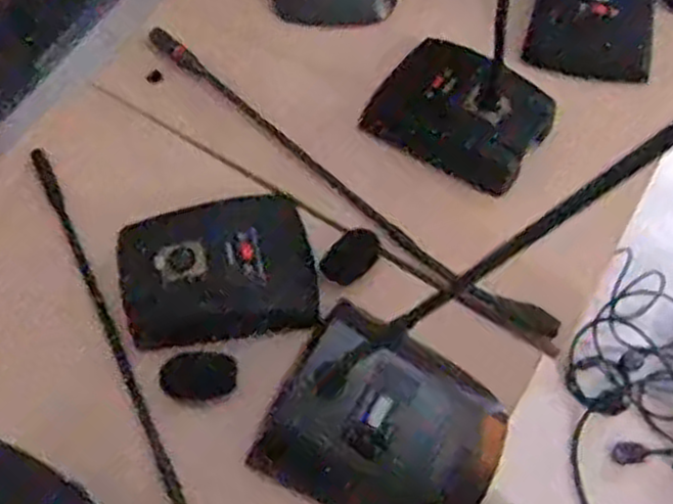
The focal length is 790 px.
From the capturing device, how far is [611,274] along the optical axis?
1278mm

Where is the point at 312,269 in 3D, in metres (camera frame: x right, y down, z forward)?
(-0.018, 0.012, 0.586)

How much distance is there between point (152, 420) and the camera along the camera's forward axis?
54.9 centimetres

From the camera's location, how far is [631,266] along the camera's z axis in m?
1.270

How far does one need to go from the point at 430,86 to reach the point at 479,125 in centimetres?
4.9

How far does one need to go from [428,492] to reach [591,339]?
2.731 feet

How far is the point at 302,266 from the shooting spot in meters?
0.579

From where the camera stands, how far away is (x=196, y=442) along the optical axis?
54.2cm

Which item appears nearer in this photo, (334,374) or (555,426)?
(334,374)

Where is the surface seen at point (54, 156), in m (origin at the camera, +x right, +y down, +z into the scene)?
(-0.225, -0.077, 0.631)

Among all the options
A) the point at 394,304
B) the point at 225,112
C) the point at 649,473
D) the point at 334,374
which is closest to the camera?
the point at 334,374

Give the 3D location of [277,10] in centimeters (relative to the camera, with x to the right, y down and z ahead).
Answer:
(-5.3, -21.7, 69.3)

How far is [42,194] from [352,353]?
27.9 cm

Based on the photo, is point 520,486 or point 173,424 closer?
point 173,424

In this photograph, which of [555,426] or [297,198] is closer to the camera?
[297,198]

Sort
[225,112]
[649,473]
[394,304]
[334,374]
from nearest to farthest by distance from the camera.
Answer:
1. [334,374]
2. [394,304]
3. [225,112]
4. [649,473]

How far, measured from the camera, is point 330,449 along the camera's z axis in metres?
0.523

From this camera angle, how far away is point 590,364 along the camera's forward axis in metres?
1.261

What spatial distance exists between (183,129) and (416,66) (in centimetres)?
19.8

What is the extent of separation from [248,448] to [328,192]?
0.199 meters

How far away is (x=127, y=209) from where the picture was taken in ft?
2.016

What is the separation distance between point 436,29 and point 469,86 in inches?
4.58

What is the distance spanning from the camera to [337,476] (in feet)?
1.721
